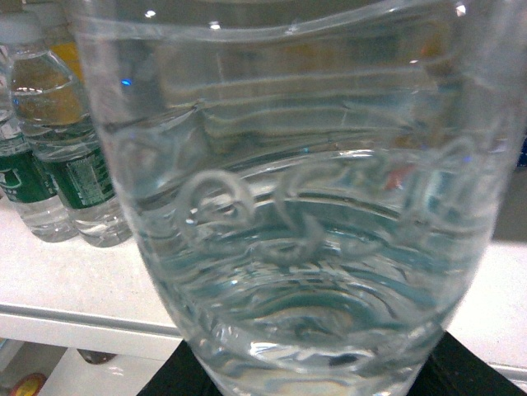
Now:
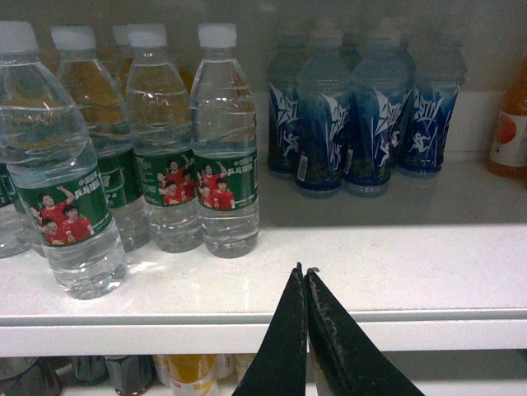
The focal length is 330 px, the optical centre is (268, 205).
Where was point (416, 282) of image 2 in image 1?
[489, 327]
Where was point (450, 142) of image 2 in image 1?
out of view
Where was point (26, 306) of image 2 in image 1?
[75, 301]
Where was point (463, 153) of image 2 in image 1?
out of view
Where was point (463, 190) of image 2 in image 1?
out of view
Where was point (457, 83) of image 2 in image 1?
out of view
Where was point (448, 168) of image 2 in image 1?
out of view
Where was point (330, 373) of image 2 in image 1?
on the gripper
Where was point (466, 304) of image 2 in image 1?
out of view
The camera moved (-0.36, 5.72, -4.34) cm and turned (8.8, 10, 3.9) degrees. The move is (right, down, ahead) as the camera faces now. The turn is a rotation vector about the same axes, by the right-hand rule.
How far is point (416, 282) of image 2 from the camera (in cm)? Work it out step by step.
Match in image 1: (489, 327)
Lens distortion: small
With the camera's turn undone = (489, 327) rotated by (-8.8, -10, -3.9) degrees = (433, 360)
Disparity in y = 360 - 282 = 78 px
Pixels from centre = 360 - 205 = 155 px
Depth = (focal length * move down - pixels from centre * move ahead) / disparity = (330 * 5.72 - 155 * (-4.34)) / 78 = (1887.6 - (-672.7)) / 78 = 2560.3 / 78 = 32.8 cm
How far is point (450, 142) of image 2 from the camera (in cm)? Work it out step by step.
Match in image 1: out of view, so can't triangulate
Depth ~ 57.3 cm
